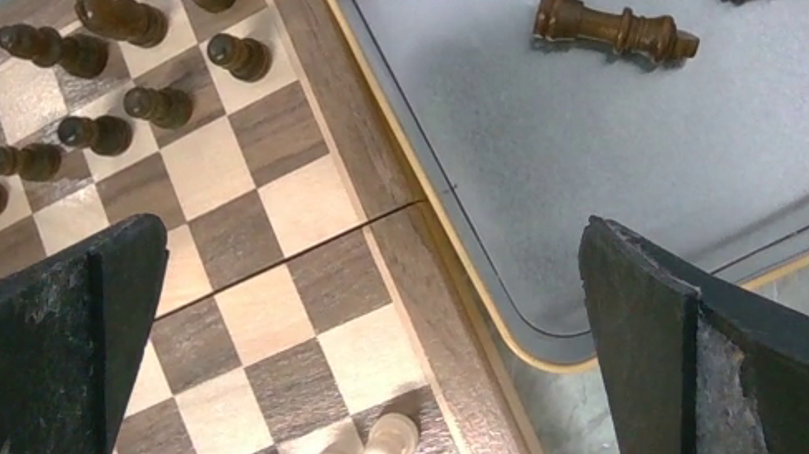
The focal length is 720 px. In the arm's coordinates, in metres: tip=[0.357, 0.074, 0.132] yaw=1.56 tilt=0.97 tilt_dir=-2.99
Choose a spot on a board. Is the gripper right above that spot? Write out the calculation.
Board: pixel (315, 279)
Spot straight below the gripper: (442, 226)
Offset right in the picture ≈ -0.050 m
Offset up in the picture ≈ -0.020 m
Picture right, in the arm's axes = (cos(yaw), sin(yaw)) = (cos(1.56), sin(1.56)) = (0.011, 1.000)
Picture up, in the arm's axes = (-sin(yaw), cos(yaw)) = (-1.000, 0.011)
Move = offset right × picture right + offset up × picture up = -0.050 × (0.011, 1.000) + (-0.020) × (-1.000, 0.011) = (0.019, -0.050) m
New position = tip + move = (0.357, 0.074) + (0.019, -0.050) = (0.376, 0.024) m
Distance to move = √(0.019² + (-0.050)²) = 0.053 m
Lined up (within 0.02 m)? 0.053 ≥ 0.02, so no
